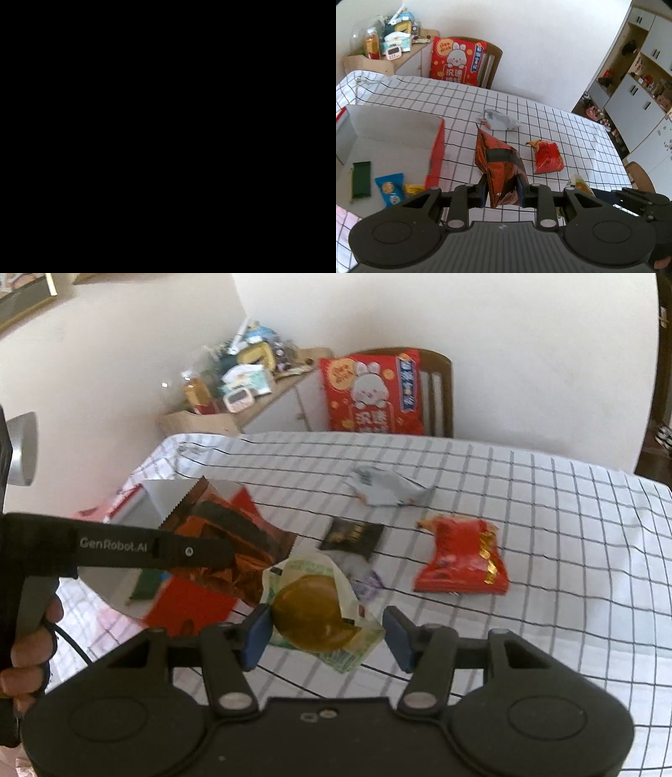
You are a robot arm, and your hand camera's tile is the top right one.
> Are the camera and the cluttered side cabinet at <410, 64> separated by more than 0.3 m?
Yep
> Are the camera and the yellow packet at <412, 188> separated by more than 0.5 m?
Nope
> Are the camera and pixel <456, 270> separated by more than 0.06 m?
Nope
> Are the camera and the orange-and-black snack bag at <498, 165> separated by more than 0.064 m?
Yep
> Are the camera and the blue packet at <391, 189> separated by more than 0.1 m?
Yep
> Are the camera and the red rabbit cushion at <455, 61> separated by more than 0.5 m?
Yep
